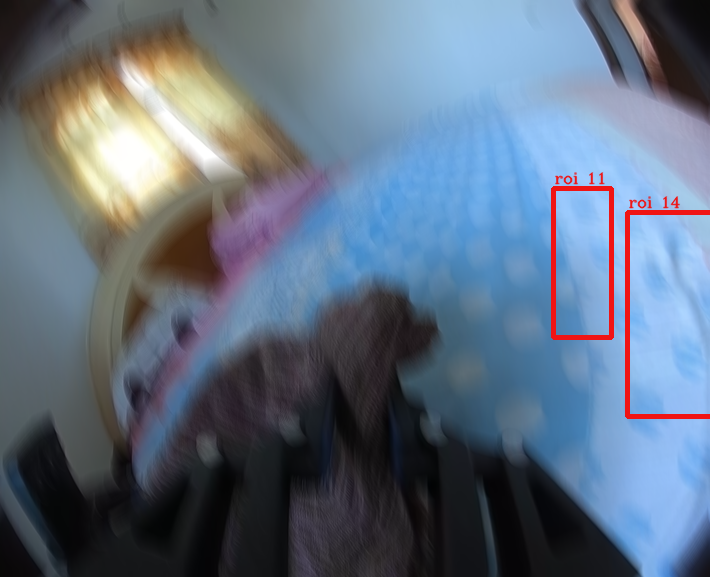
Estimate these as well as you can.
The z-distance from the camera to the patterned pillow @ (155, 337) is sixty-nine centimetres.
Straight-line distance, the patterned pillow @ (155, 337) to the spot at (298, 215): seventy centimetres.
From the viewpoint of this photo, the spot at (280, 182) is one hundred forty-two centimetres away.
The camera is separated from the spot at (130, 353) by sixty-four centimetres.
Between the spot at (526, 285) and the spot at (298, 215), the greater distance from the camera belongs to the spot at (298, 215).
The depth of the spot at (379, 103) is one hundred sixty-nine centimetres.
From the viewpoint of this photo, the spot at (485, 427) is fifteen centimetres away.
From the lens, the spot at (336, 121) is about one hundred ninety-three centimetres away.
